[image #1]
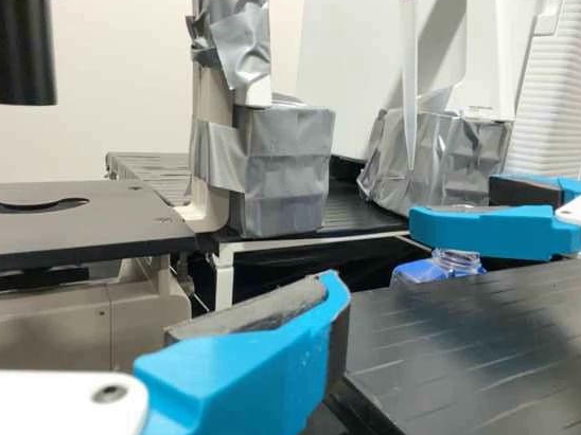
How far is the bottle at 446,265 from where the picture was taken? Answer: Estimated at 38.6 centimetres.
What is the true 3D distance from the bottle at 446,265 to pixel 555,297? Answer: roughly 8.0 centimetres
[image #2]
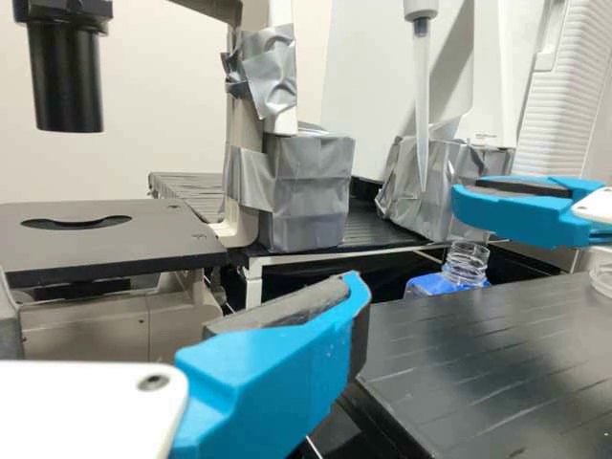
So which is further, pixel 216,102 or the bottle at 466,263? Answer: The more distant is pixel 216,102.
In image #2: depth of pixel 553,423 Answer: Approximately 20.0 centimetres.
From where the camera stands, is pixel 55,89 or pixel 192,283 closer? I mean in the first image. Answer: That's pixel 55,89.
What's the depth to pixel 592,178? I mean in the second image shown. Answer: Pixel 592,178 sits about 57.3 centimetres away.
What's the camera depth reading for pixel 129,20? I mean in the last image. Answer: I'd say 98.5 centimetres.
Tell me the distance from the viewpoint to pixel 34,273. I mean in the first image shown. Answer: Looks like 33.9 centimetres.
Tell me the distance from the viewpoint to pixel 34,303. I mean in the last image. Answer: Pixel 34,303 sits about 33.5 centimetres away.
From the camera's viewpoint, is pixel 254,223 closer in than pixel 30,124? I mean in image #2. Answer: yes
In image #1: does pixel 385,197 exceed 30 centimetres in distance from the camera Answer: yes
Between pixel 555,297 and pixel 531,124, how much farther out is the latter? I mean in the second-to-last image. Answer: 16.7 centimetres, approximately.
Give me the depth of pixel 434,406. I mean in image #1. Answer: Estimated at 20.3 centimetres.
